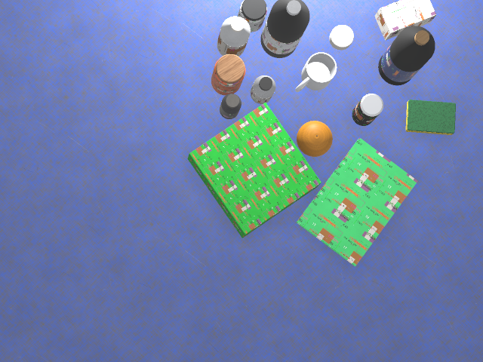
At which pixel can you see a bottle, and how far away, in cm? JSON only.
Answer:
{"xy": [230, 106], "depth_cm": 338.4}

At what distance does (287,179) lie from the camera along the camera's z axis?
11.154 ft

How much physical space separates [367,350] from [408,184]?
397 millimetres

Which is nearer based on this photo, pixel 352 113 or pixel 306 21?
pixel 306 21

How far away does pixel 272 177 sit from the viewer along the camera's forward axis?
133.77 inches

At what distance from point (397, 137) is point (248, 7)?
0.470m

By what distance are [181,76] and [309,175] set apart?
38.6 centimetres

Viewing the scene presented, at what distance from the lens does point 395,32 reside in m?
3.483

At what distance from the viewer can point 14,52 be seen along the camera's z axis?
11.405ft

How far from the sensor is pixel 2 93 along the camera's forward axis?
346.1cm

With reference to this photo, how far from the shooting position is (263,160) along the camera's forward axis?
11.160ft

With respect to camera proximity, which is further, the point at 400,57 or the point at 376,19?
the point at 376,19

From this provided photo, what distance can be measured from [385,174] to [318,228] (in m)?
0.203

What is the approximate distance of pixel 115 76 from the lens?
3.487 meters

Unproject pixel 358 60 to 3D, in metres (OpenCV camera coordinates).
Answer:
(0.277, -0.284, 3.538)

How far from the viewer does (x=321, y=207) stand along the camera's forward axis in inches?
136.53

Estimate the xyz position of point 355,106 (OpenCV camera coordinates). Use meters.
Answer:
(0.265, -0.172, 3.472)

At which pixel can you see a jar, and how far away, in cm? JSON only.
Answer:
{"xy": [228, 75], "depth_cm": 336.0}
